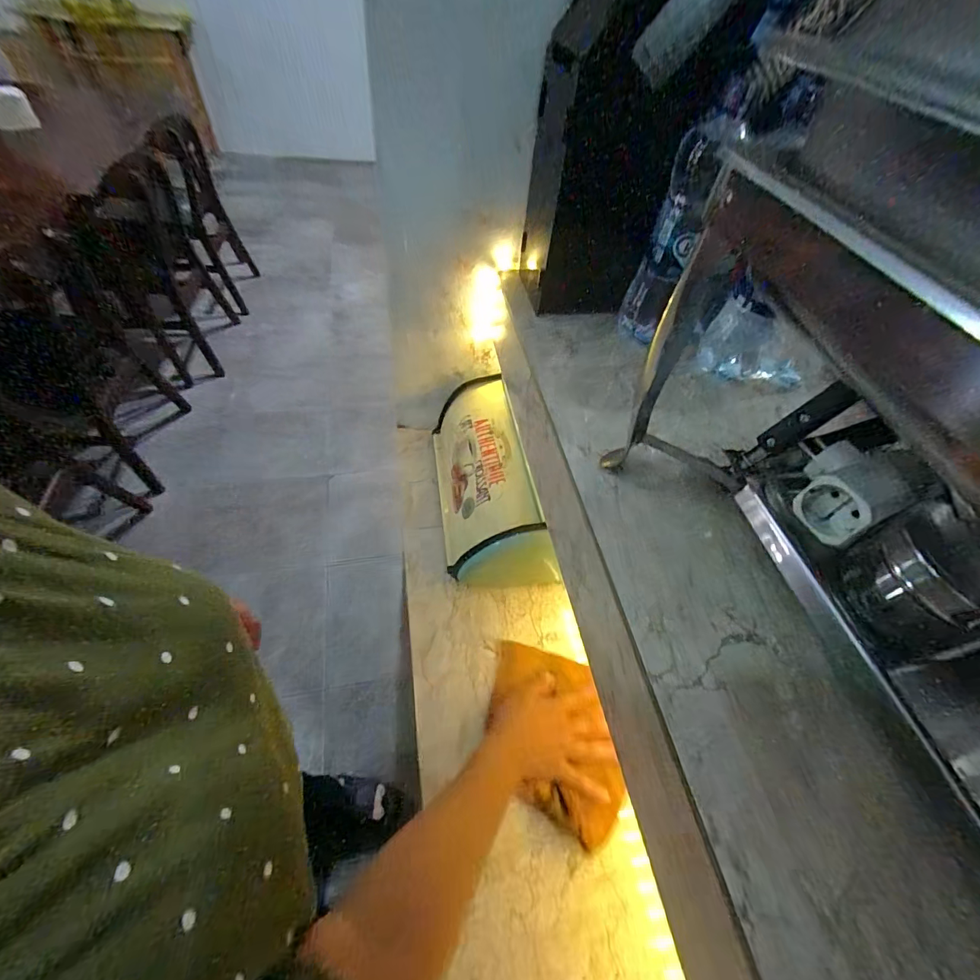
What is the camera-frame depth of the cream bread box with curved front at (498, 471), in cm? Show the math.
Opposite edges: (457, 387), (512, 587)
Real size across the view ≈ 32.2 cm
Size in the image = √((512 - 457)² + (587 - 387)²) = 207 px
Focal length ≈ 440 px
Depth = focal length × real size / size in the image = 440 × 32.2 / 207 = 68.4 cm
